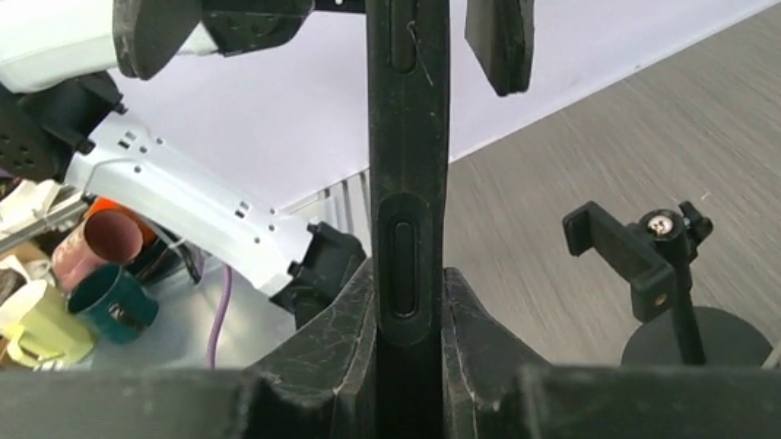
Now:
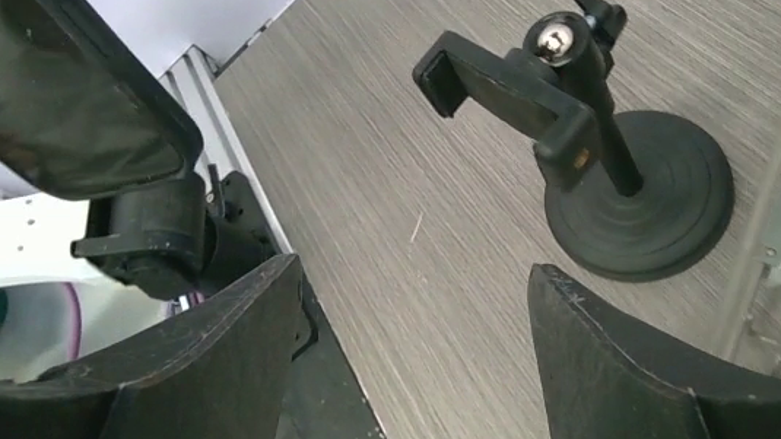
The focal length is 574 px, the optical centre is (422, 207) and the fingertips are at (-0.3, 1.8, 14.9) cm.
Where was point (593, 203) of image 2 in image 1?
[660, 343]
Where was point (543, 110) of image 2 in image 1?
[643, 262]
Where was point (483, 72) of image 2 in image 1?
[611, 229]
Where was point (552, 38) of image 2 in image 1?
[658, 224]
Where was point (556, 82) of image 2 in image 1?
[655, 249]
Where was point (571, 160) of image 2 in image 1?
[653, 298]
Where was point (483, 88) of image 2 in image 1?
[606, 241]
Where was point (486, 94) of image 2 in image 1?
[607, 246]
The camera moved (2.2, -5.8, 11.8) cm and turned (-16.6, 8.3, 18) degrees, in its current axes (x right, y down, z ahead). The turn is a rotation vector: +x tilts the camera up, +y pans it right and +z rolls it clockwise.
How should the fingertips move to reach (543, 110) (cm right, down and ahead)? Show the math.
Same point in image 1: (643, 262)
Lens distortion: small
Corrected for the turn = (643, 262) rotated by (16.6, -8.3, -18) degrees = (538, 40)
Parallax in y = 40 - 110 = -70 px
Pixels from centre = 40 - 207 = -167 px
Depth = (focal length · move down - pixels from centre · move ahead) / parallax = (574 · (-5.8) - (-167) · 11.8) / (-70) = (-3329.2 - (-1970.6)) / (-70) = -1358.6 / (-70) = 19.4 cm
Right of the camera = (x - centre x) · depth / focal length = (543 - 422) · 19.4 / 574 = 4.1 cm
Down from the camera = (y - centre y) · depth / focal length = (110 - 207) · 19.4 / 574 = -3.3 cm
From the fingertips = (right, down, depth) - fingertips = (4.1, -3.3, 19.4) - (-0.3, 1.8, 14.9) = (4.4, -5.1, 4.5) cm
If I closed now, would that point be between the fingertips? no
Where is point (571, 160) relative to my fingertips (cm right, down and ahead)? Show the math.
Same point in image 1: (653, 298)
Lens distortion: small
Corrected for the turn = (653, 298) rotated by (16.6, -8.3, -18) degrees = (555, 72)
Parallax in y = 72 - 160 = -88 px
Pixels from centre = 72 - 207 = -135 px
Depth = (focal length · move down - pixels from centre · move ahead) / parallax = (574 · (-5.8) - (-135) · 11.8) / (-88) = (-3329.2 - (-1593)) / (-88) = -1736.2 / (-88) = 19.7 cm
Right of the camera = (x - centre x) · depth / focal length = (571 - 422) · 19.7 / 574 = 5.1 cm
Down from the camera = (y - centre y) · depth / focal length = (160 - 207) · 19.7 / 574 = -1.6 cm
From the fingertips = (right, down, depth) - fingertips = (5.1, -1.6, 19.7) - (-0.3, 1.8, 14.9) = (5.4, -3.4, 4.8) cm
If I closed now, would that point be between the fingertips? no
